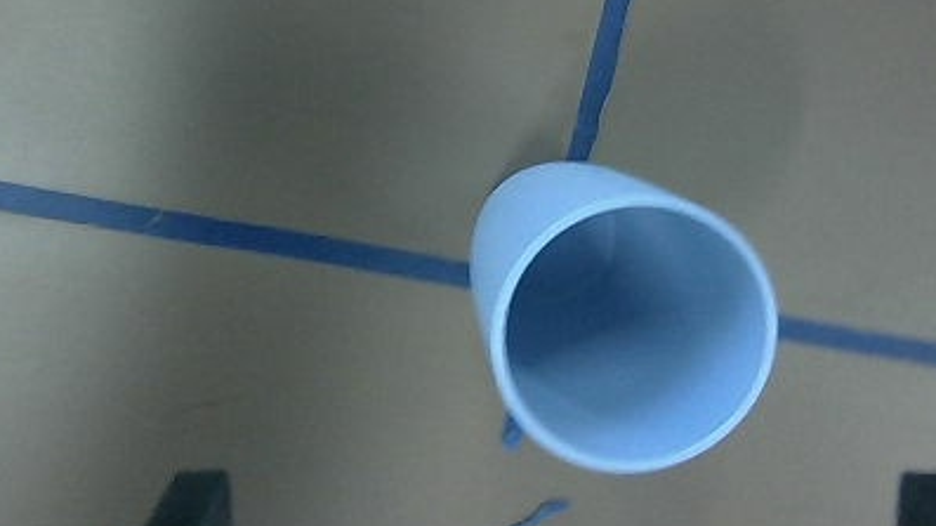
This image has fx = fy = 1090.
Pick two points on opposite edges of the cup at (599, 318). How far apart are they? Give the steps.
Actual span ~ 8.1 cm
Endpoints: (479, 318), (776, 318)
Span in pixels = 776 - 479 = 297 px
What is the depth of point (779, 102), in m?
0.402
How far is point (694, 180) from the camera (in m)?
0.402
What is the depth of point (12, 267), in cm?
36.8
